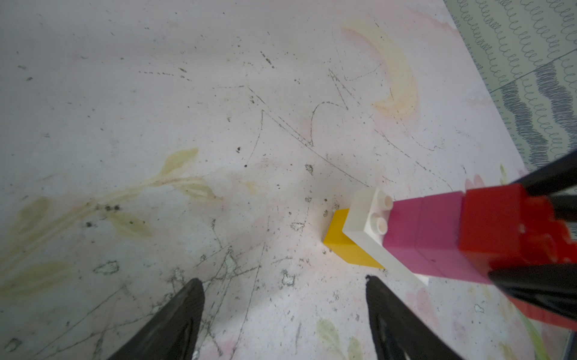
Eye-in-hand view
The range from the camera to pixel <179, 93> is 15.5 cm.
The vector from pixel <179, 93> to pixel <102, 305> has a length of 13.3 cm.
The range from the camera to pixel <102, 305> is 10.8 cm.
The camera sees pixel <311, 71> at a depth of 22.2 cm.
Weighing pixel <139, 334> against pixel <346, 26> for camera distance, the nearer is pixel <139, 334>.
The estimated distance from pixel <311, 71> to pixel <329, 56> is 4.1 cm.
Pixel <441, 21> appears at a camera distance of 43.1 cm.
